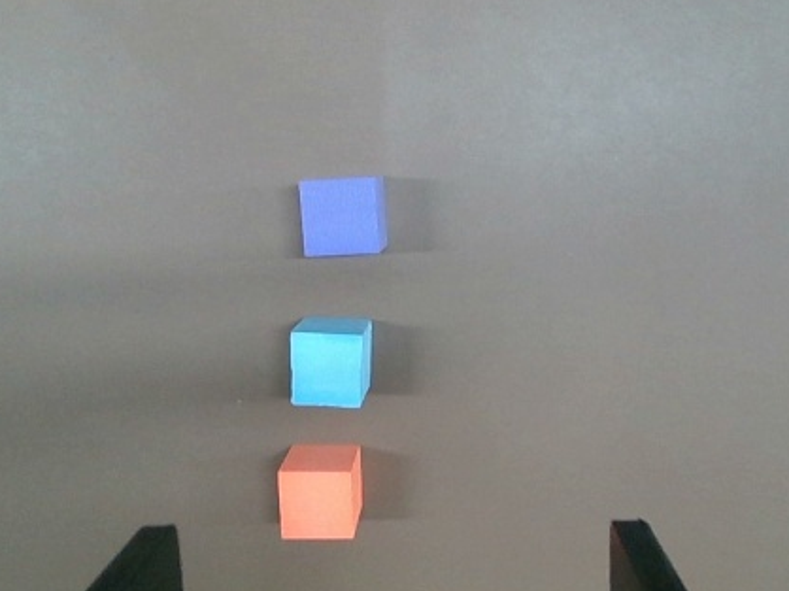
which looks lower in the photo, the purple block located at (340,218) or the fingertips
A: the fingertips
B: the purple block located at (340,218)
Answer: A
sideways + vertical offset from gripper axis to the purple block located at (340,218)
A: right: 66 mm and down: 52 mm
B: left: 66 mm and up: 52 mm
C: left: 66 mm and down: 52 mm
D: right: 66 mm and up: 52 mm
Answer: B
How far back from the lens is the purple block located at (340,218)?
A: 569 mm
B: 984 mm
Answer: A
